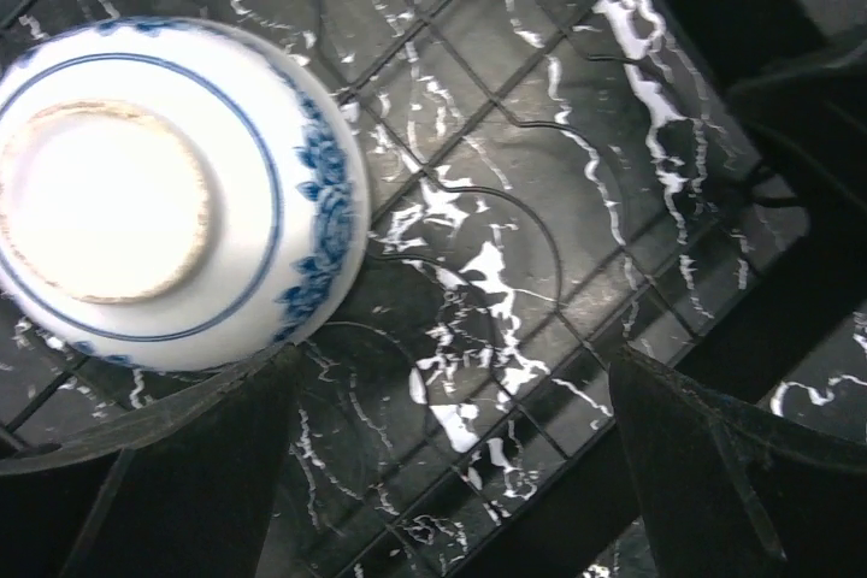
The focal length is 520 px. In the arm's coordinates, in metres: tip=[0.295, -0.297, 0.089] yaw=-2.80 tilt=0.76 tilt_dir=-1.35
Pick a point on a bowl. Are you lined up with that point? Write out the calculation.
Bowl: at (169, 192)
Where the gripper would land if lowered straight down: (436, 315)
Gap right in the picture ≈ -0.071 m
Gap up in the picture ≈ 0.044 m
Picture right, in the arm's axes = (cos(yaw), sin(yaw)) = (cos(-2.80), sin(-2.80)) = (-0.942, -0.335)
Picture up, in the arm's axes = (-sin(yaw), cos(yaw)) = (0.335, -0.942)
Move = gap right × picture right + gap up × picture up = -0.071 × (-0.942, -0.335) + 0.044 × (0.335, -0.942) = (0.082, -0.018) m
Goal = tip + move = (0.295, -0.297) + (0.082, -0.018) = (0.377, -0.315) m
Distance to move = √(0.082² + (-0.018)²) = 0.084 m
Lined up (within 0.02 m)? 0.084 ≥ 0.02, so no
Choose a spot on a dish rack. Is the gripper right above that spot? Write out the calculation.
Dish rack: at (541, 261)
Where the gripper would land if lowered straight down: (436, 315)
Gap right in the picture ≈ 0.044 m
Gap up in the picture ≈ 0.023 m
Picture right, in the arm's axes = (cos(yaw), sin(yaw)) = (cos(-2.80), sin(-2.80)) = (-0.942, -0.335)
Picture up, in the arm's axes = (-sin(yaw), cos(yaw)) = (0.335, -0.942)
Move = gap right × picture right + gap up × picture up = 0.044 × (-0.942, -0.335) + 0.023 × (0.335, -0.942) = (-0.034, -0.036) m
Goal = tip + move = (0.295, -0.297) + (-0.034, -0.036) = (0.261, -0.333) m
Distance to move = √((-0.034)² + (-0.036)²) = 0.050 m
Lined up (within 0.02 m)? 0.050 ≥ 0.02, so no
